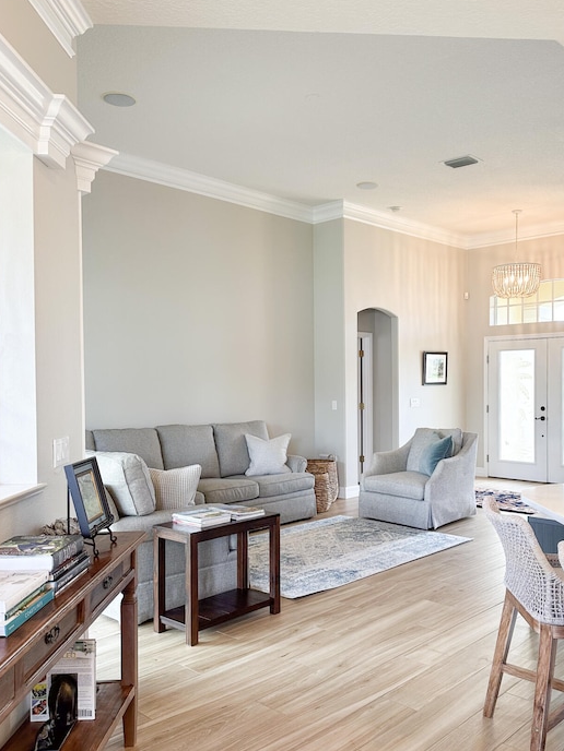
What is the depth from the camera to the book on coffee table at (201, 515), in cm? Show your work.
Edge pixels: (172, 522), (229, 512)
Actual span parallel to the image plane ≈ 31.6 cm
Apparent span = √((229 − 172)² + (522 − 512)²) = 58 px
Focal length ≈ 640 px
Depth = focal length × actual span / apparent span = 640 × 31.6 / 58 = 348.7 cm
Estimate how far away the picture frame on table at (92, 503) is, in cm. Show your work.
Edge pixels: (86, 458), (111, 540)
Actual span parallel to the image plane ≈ 29.7 cm
Apparent span = √((111 − 86)² + (540 − 458)²) = 86 px
Depth = focal length × actual span / apparent span = 640 × 29.7 / 86 = 221.0 cm
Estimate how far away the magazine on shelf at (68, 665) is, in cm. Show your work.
Edge pixels: (80, 639), (80, 720)
Actual span parallel to the image plane ≈ 27.0 cm
Apparent span = 720 − 639 = 81 px
Depth = focal length × actual span / apparent span = 640 × 27.0 / 81 = 213.3 cm
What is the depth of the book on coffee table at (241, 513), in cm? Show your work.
Edge pixels: (216, 507), (264, 510)
Actual span parallel to the image plane ≈ 28.0 cm
Apparent span = √((264 − 216)² + (510 − 507)²) = 48 px
Depth = focal length × actual span / apparent span = 640 × 28.0 / 48 = 373.3 cm
